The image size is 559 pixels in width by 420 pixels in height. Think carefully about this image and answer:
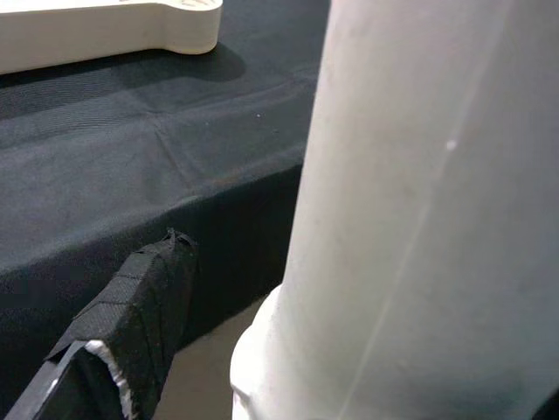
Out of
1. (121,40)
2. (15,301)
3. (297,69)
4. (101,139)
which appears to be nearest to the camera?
(15,301)

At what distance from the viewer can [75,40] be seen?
229 millimetres

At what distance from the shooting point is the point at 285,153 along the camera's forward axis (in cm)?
23.8

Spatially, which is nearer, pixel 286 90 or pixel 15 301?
pixel 15 301

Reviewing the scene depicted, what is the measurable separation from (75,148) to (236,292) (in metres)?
0.129

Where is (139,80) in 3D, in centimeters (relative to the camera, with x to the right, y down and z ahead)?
(-10.4, -9.2, 25.4)

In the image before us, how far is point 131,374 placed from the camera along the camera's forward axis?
66 mm

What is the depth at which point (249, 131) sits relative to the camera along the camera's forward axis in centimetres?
24.5

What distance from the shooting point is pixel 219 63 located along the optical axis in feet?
0.969

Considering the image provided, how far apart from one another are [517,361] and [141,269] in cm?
7.6

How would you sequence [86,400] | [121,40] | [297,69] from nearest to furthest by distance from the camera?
[86,400]
[121,40]
[297,69]

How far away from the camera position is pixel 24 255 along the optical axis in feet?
0.501

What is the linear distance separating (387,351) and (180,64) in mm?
275

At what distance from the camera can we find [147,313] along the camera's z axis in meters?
0.072

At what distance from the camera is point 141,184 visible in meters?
0.193

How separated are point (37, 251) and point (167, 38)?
18.9 centimetres

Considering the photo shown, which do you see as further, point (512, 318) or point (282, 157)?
point (282, 157)

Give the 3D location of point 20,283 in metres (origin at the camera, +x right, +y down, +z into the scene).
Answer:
(-0.110, 0.031, 0.146)

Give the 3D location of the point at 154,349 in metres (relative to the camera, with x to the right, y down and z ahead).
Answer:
(-0.027, 0.029, 0.074)

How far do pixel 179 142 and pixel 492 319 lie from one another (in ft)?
0.655

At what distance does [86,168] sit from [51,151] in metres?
0.022

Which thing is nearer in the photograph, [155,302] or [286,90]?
[155,302]

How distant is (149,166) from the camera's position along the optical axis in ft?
0.666
